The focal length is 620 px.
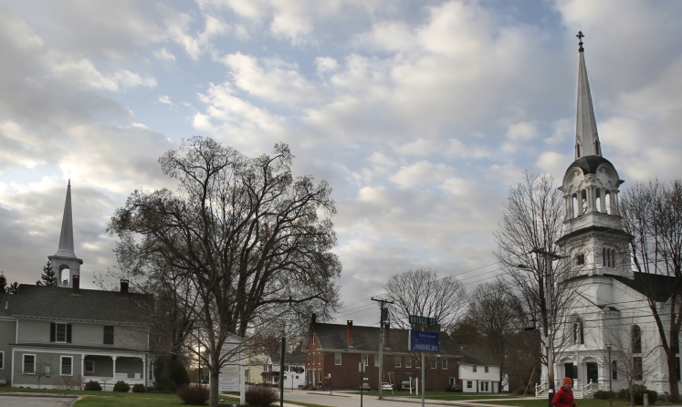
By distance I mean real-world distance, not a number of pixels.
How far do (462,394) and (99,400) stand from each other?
41.2 m

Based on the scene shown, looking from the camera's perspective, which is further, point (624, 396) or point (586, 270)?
point (586, 270)

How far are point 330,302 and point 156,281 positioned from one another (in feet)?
47.3

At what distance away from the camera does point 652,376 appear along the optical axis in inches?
1992

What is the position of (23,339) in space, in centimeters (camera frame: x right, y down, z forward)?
(-2483, 1068, 4825)

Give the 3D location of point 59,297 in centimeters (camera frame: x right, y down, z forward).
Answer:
(-2333, 778, 5137)

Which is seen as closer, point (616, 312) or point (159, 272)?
point (159, 272)

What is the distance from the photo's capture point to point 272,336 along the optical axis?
22.7 m

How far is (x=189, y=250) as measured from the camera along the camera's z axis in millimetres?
25656

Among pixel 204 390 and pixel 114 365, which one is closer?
pixel 204 390

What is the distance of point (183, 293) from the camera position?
2563cm

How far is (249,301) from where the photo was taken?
26181mm

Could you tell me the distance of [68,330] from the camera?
49.7 meters

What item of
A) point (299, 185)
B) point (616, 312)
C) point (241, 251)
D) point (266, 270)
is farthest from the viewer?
point (616, 312)

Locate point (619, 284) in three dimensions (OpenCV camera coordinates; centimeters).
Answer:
(2535, 737, 5608)

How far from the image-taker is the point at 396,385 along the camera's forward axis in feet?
252

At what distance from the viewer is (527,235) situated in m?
42.2

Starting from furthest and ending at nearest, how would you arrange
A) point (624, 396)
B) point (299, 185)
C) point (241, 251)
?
1. point (624, 396)
2. point (299, 185)
3. point (241, 251)

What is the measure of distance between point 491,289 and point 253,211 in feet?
183

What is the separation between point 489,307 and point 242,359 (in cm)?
5767

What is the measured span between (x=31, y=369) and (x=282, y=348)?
136 ft

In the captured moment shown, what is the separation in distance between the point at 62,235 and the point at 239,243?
44.1 metres

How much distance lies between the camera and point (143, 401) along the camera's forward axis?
91.8ft
